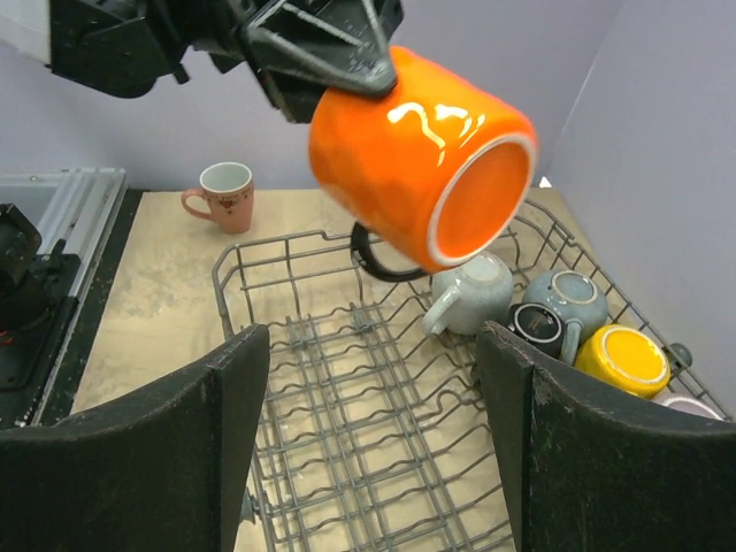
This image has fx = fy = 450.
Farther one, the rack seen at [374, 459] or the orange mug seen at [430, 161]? the rack
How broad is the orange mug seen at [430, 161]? approximately 11.3 cm
